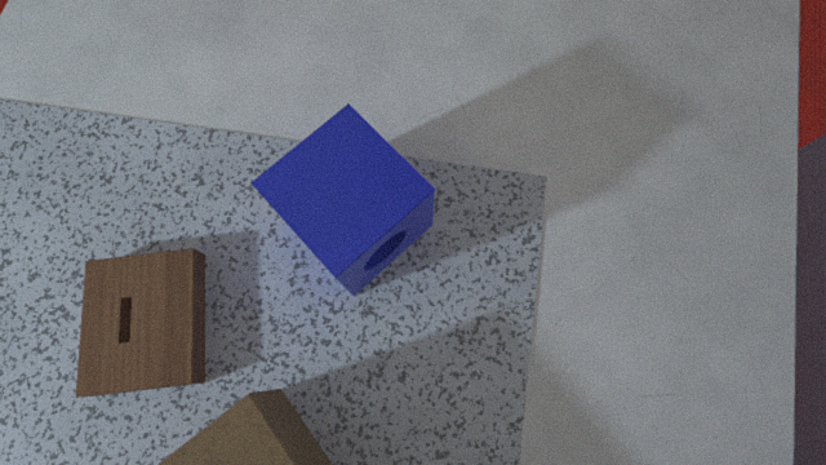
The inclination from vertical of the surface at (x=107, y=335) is 90°.
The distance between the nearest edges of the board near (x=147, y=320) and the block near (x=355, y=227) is 0.051 m.
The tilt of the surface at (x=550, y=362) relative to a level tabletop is 0°.
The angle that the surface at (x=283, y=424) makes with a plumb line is 0°.
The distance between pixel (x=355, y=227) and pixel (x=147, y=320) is 0.132 m.
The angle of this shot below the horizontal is 74°.
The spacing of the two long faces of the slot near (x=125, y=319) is 0.006 m.
